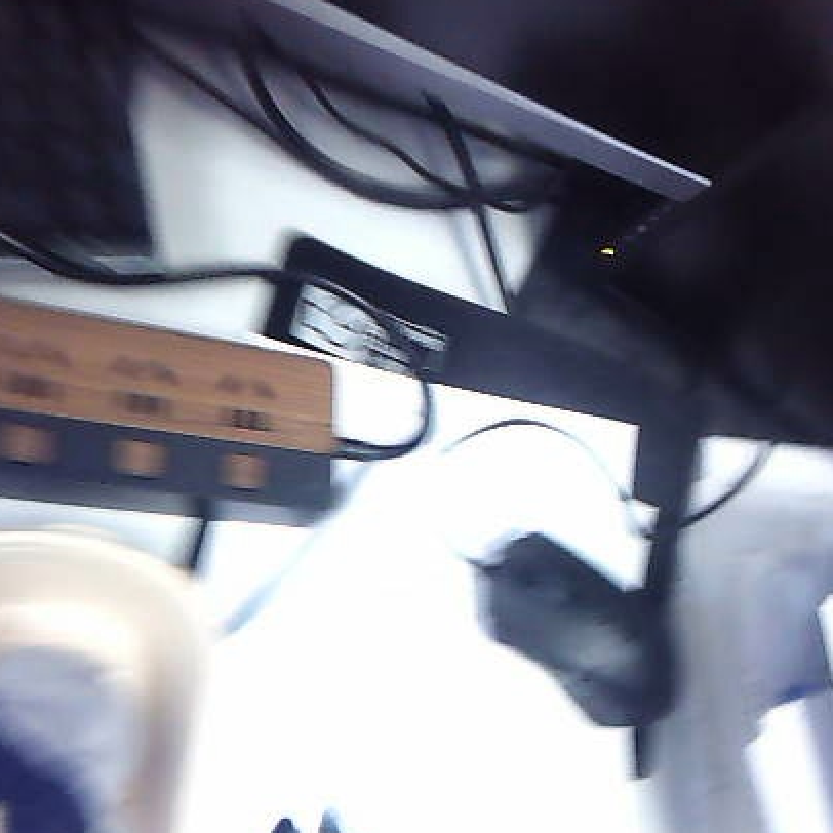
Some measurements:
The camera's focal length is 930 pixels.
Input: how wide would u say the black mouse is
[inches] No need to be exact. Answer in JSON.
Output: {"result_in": 2}
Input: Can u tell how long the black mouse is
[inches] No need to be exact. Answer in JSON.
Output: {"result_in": 4}
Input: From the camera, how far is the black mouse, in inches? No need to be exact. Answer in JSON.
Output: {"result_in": 17}
